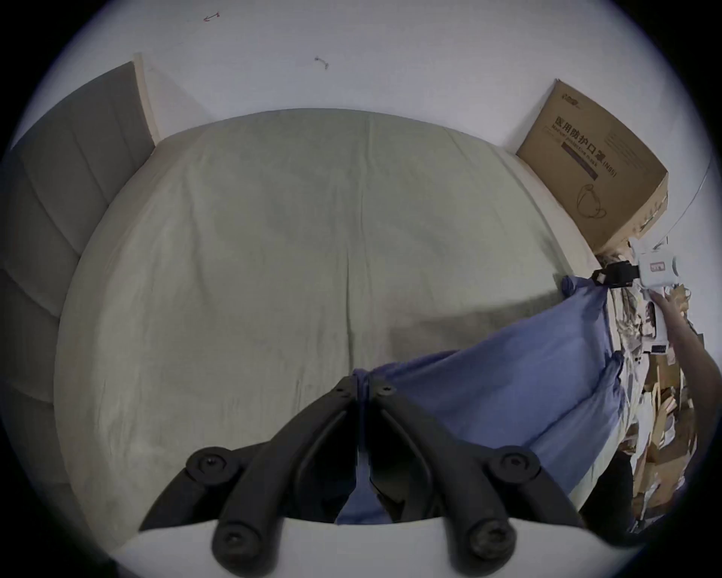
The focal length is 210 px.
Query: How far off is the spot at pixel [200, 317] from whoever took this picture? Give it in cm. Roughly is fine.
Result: 18 cm
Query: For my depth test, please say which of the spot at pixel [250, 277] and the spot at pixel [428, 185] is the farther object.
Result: the spot at pixel [428, 185]
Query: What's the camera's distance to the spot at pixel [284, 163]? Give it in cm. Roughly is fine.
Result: 32 cm
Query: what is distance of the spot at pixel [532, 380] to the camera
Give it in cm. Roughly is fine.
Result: 19 cm
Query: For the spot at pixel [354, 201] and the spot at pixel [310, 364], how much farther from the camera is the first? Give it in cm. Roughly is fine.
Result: 11 cm
